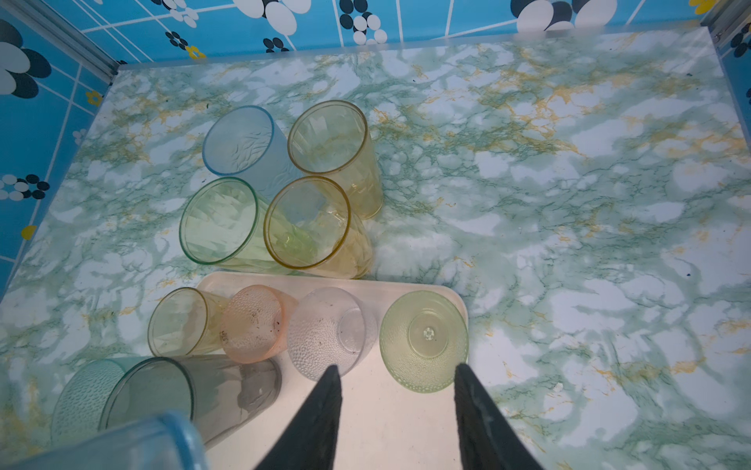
in-hand camera vertical offset from the tool axis to the tray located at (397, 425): Down: 23.0 centimeters.
up/down move to align with the tall amber tumbler located at (319, 139) (tool frame): Up: 3.7 centimeters.
the tall amber tumbler located at (319, 139) lateral side relative to the gripper: Left.
fingers to the tall amber tumbler located at (319, 139) forward along the gripper's axis: 24.6 centimeters.
lateral move to align with the tray: Right: 0.3 centimeters.
forward distance from the jaw tips along the gripper's pointing direction to the tray: 10.8 centimeters.
